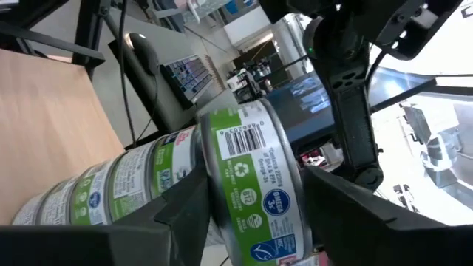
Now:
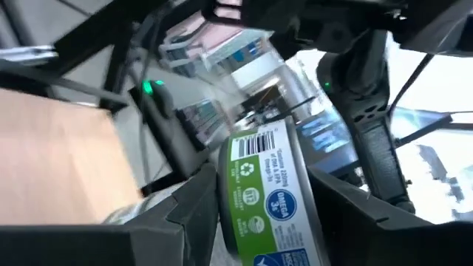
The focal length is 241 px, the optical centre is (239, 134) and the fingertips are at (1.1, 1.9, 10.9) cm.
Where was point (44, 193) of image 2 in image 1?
[19, 151]
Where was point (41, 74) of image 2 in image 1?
[5, 27]
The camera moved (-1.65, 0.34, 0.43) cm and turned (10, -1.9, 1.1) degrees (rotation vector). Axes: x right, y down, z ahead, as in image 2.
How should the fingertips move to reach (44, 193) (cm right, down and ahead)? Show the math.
In image 1: (19, 151)
Lens distortion: small
Corrected for the turn = (19, 151) rotated by (-10, 1.9, -1.1) degrees = (28, 197)
Parallax in x = 28 − 44 = -16 px
Pixels from centre = 28 − 239 = -211 px
Depth = (focal length × move right − pixels from centre × move ahead) / parallax = (241 × (-1.65) − (-211) × 0.43) / (-16) = (-397.65 − (-90.73)) / (-16) = -306.92 / (-16) = 19.2 cm
Right of the camera ≈ -15.8 cm
Down from the camera ≈ 4.8 cm
Offset = (right, down, depth) − fingertips = (-15.8, 4.8, 19.2) − (1.1, 1.9, 10.9) = (-16.9, 2.9, 8.3) cm
Between the fingers? no
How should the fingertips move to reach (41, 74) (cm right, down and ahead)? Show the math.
In image 1: (5, 27)
Lens distortion: too large to triangulate
Depth by eye ≈ 20.8 cm
Right of the camera ≈ -17.4 cm
Down from the camera ≈ -5.2 cm
Offset = (right, down, depth) − fingertips = (-17.4, -5.2, 20.8) − (1.1, 1.9, 10.9) = (-18.5, -7.1, 9.9) cm
Between the fingers? no
